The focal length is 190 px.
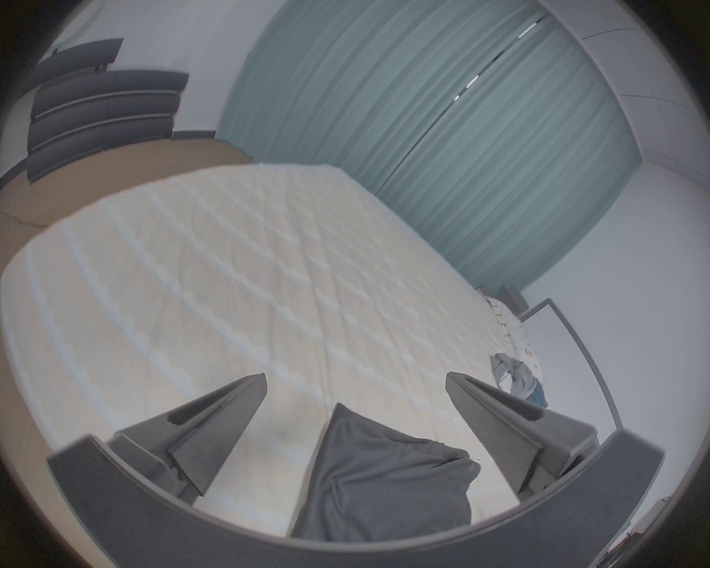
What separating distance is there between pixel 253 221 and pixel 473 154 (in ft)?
5.007

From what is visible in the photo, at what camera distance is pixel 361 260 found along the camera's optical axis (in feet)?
1.648

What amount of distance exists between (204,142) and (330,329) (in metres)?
2.003

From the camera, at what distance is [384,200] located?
1.422 metres

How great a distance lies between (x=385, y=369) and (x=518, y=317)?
1.860 metres

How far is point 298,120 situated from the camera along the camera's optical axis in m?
1.168

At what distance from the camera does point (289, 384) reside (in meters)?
0.209

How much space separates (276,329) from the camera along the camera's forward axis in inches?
9.62

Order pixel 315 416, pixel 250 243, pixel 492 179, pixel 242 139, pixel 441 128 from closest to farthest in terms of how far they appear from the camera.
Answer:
pixel 315 416
pixel 250 243
pixel 441 128
pixel 492 179
pixel 242 139

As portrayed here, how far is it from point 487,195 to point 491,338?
1.087 metres

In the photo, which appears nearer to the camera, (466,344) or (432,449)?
(432,449)

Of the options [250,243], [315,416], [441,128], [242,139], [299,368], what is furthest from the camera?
[242,139]

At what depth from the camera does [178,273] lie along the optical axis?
0.194 m

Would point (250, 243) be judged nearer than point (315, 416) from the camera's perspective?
No

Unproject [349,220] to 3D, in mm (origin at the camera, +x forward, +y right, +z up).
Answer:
(633, -17, 216)

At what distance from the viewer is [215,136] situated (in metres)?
1.294

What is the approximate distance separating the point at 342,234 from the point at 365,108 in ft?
4.008

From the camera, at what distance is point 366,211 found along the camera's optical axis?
82.4cm

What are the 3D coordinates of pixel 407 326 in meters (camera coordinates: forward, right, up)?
(0.440, 0.126, -0.101)

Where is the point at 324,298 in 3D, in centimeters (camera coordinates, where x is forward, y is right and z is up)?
(33.5, -5.2, -2.5)

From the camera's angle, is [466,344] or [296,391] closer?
[296,391]

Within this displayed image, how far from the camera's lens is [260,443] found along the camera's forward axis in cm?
14.7

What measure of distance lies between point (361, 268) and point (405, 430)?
0.359m
